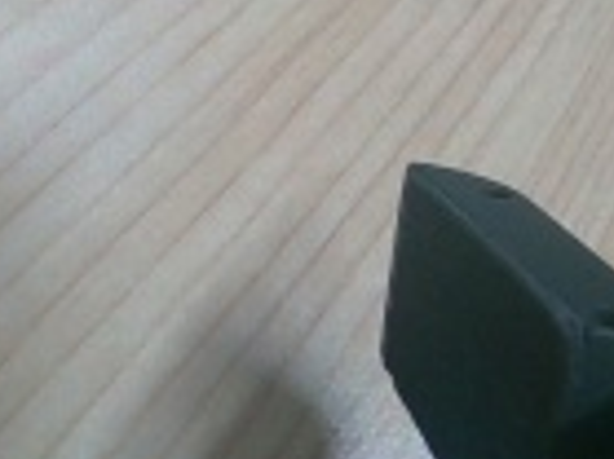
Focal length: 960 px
Is pixel (59, 434) nearer to the camera than pixel (337, 315), or the other way round?
pixel (59, 434)
distance camera pixel (276, 333)
I need it in mm.
~121 mm
Who's closer to the camera, pixel (262, 86) or pixel (59, 386)?
pixel (59, 386)
Where along the depth axis is pixel (598, 6), counting from the camera (mm)?
~179 mm
